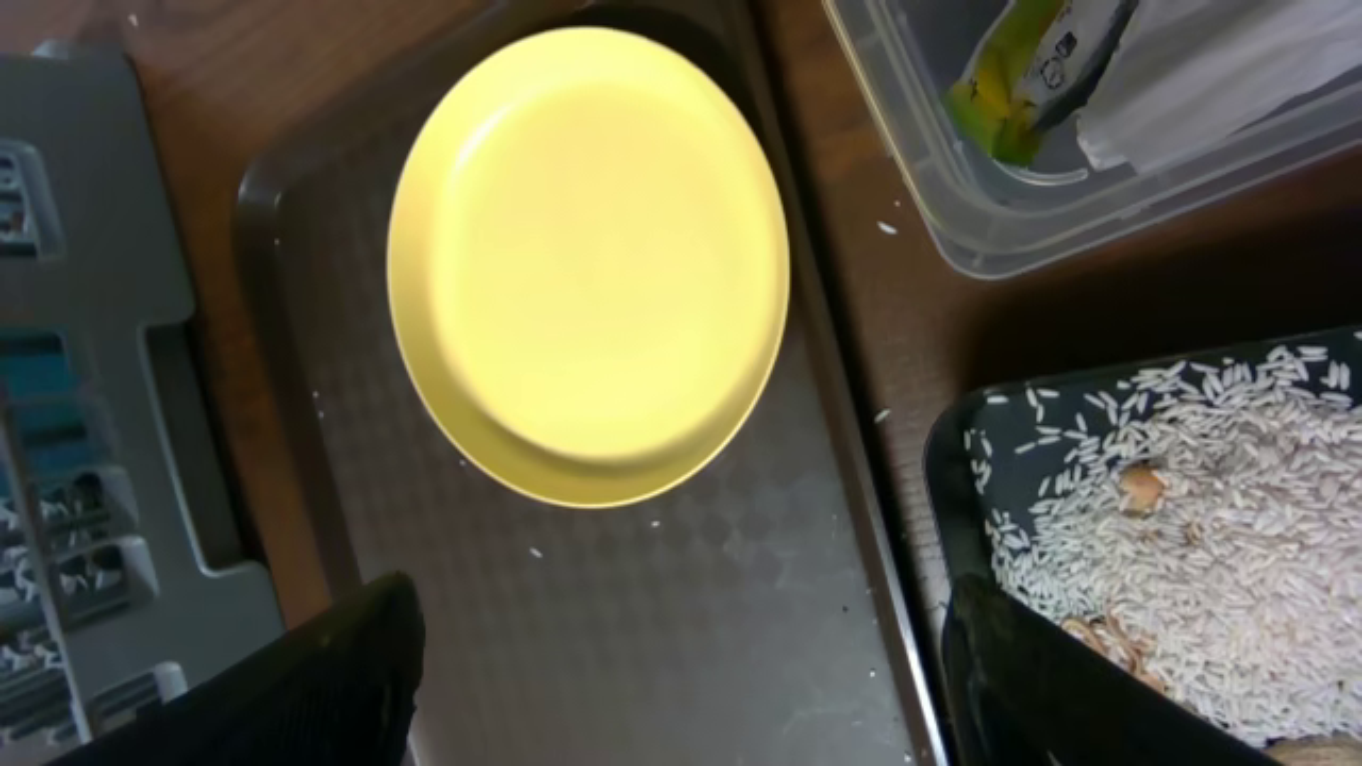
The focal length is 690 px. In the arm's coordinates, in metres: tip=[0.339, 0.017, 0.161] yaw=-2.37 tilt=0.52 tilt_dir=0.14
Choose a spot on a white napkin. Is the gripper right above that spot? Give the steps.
White napkin: at (1218, 60)
Spot straight below the gripper: (876, 425)
Gap right in the image ~ 0.081 m
Gap up in the image ~ 0.101 m
Image right, in the arm's axes = (cos(yaw), sin(yaw)) = (cos(-2.37), sin(-2.37)) = (-0.717, -0.697)
Image up, in the arm's axes = (-sin(yaw), cos(yaw)) = (0.697, -0.717)
Move = gap right * image right + gap up * image up = 0.081 * (-0.717, -0.697) + 0.101 * (0.697, -0.717) = (0.012, -0.129) m
Goal = tip + move = (0.339, 0.017) + (0.012, -0.129) = (0.351, -0.112) m
Length of the move = sqrt(0.012**2 + (-0.129)**2) = 0.130 m
Lined up (within 0.02 m)? 0.130 >= 0.02, so no
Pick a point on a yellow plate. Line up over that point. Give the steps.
Yellow plate: at (588, 245)
Spot straight below the gripper: (876, 425)
Gap right in the image ~ -0.117 m
Gap up in the image ~ 0.065 m
Image right, in the arm's axes = (cos(yaw), sin(yaw)) = (cos(-2.37), sin(-2.37)) = (-0.717, -0.697)
Image up, in the arm's axes = (-sin(yaw), cos(yaw)) = (0.697, -0.717)
Move = gap right * image right + gap up * image up = -0.117 * (-0.717, -0.697) + 0.065 * (0.697, -0.717) = (0.129, 0.035) m
Goal = tip + move = (0.339, 0.017) + (0.129, 0.035) = (0.468, 0.052) m
Length of the move = sqrt(0.129**2 + 0.035**2) = 0.134 m
Lined up before the move (within 0.02 m)? 0.134 >= 0.02, so no
